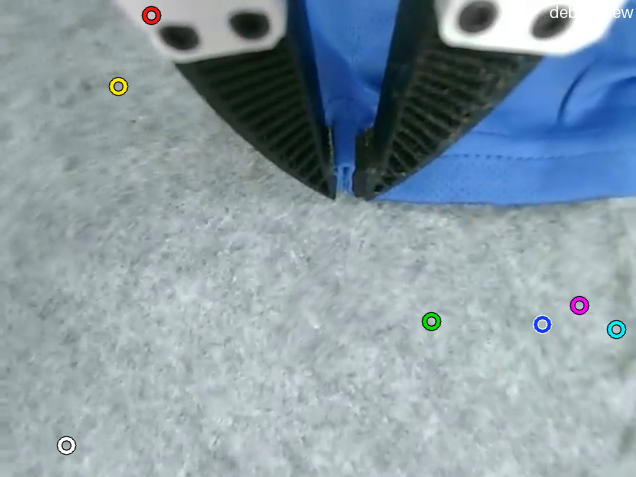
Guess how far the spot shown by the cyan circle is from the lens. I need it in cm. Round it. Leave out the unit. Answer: 11
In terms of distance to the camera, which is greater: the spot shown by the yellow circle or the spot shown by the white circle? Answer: spot shown by the yellow circle
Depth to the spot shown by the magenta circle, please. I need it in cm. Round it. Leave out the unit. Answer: 12
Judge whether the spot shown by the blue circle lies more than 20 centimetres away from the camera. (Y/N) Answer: N
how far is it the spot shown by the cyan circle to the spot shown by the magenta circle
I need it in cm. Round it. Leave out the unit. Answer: 1
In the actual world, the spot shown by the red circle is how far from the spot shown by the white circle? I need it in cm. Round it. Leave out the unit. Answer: 10
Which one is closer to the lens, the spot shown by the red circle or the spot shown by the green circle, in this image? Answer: spot shown by the red circle
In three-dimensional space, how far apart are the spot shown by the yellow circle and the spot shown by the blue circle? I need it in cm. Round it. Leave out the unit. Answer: 14
